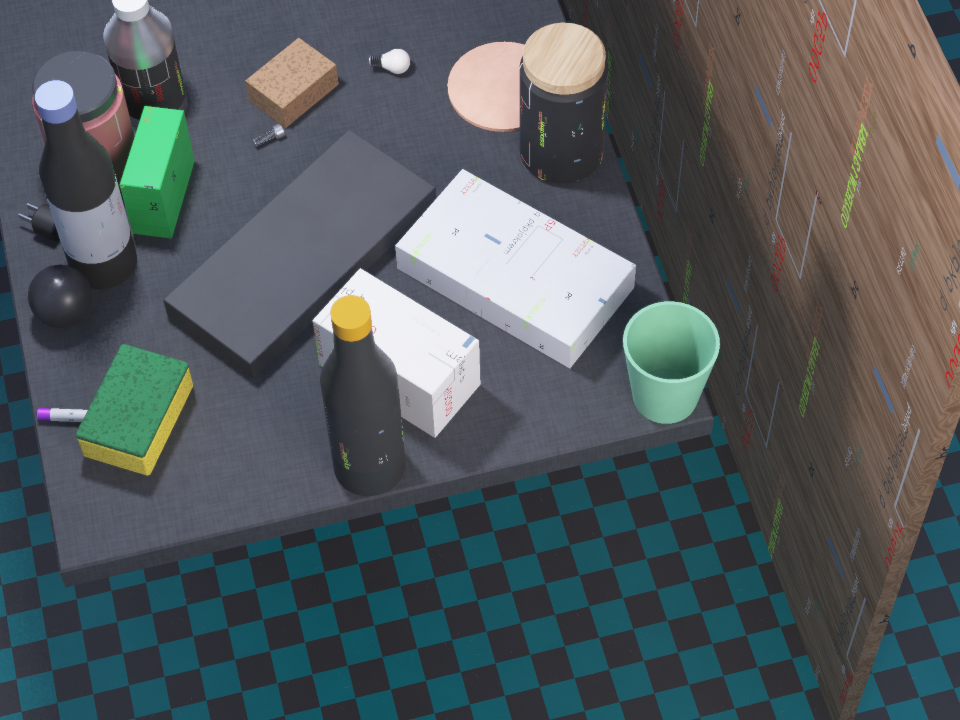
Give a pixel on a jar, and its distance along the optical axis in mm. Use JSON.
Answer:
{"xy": [563, 102], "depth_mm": 1793}

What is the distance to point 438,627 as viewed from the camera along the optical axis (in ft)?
8.350

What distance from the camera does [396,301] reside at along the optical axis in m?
1.747

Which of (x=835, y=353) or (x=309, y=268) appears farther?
(x=835, y=353)

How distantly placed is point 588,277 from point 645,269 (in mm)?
71

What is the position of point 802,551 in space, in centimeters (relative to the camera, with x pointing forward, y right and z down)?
(243.0, 37.2, 22.1)

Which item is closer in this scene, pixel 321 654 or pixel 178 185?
pixel 178 185

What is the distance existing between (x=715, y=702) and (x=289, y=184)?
94.6 cm

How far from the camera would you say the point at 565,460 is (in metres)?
1.762

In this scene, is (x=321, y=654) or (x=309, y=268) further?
(x=321, y=654)

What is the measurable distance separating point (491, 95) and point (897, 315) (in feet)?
1.385

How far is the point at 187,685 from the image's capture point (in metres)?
2.511

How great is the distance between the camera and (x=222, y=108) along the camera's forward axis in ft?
6.396

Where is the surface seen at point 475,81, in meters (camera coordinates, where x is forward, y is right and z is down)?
(1.956, -0.004, -0.259)

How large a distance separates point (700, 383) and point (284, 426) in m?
0.350

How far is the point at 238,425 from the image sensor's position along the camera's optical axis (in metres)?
1.769

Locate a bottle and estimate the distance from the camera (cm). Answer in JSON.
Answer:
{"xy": [83, 192], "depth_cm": 172.8}

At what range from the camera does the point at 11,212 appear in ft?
6.202

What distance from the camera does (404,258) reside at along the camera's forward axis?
5.997ft
